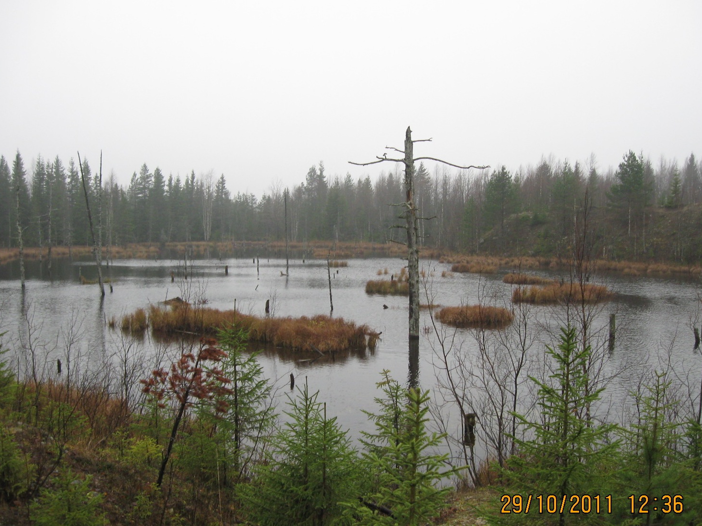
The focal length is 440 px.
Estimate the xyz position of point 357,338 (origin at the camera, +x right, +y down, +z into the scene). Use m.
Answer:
(0.26, 2.94, 16.91)

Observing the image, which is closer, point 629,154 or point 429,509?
point 429,509

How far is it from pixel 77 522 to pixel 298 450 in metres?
1.51

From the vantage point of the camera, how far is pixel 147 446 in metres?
4.93

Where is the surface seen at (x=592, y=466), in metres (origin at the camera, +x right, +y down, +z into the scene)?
(1.37, 1.16, 2.48)

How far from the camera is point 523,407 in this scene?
9.93 m

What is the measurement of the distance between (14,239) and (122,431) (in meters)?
68.9

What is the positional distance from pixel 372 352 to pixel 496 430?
7.77 metres

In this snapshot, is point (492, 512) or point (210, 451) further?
point (210, 451)

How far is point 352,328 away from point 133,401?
9549mm

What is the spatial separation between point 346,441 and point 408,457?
101 centimetres

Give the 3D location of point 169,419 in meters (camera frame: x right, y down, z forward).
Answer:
(-2.46, 2.12, 5.87)

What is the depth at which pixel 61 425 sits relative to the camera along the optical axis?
5.48m

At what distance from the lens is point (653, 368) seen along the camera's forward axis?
13083mm

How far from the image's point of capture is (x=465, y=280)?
3691cm

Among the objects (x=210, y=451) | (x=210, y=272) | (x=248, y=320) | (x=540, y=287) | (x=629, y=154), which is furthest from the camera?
(x=629, y=154)

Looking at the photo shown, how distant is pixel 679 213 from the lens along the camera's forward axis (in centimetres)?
5041

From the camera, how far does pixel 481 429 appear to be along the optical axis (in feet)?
30.0

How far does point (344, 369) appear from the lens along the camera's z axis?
45.9ft

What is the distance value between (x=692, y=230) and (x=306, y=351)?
49.6m

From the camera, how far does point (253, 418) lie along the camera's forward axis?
20.2 feet

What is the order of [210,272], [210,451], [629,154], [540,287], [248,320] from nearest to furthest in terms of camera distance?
[210,451]
[248,320]
[540,287]
[210,272]
[629,154]
